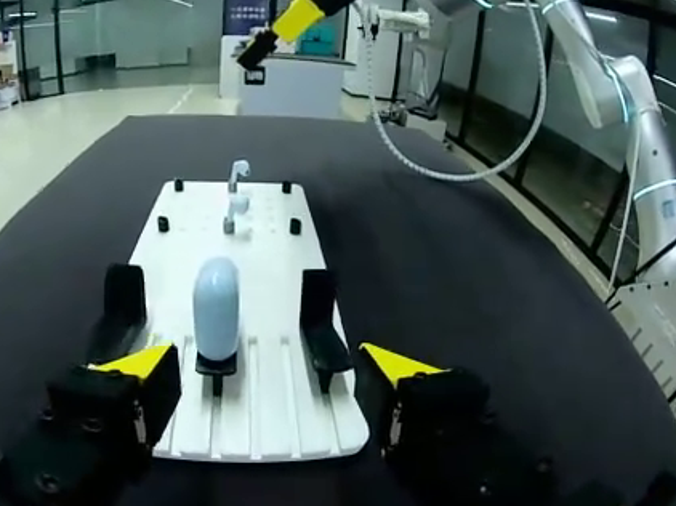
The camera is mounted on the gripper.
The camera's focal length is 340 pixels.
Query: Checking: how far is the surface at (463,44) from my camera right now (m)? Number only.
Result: 3.02
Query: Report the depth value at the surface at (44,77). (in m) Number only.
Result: 3.19
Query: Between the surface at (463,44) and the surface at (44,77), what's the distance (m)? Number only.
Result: 5.98
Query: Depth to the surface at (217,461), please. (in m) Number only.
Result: 0.14
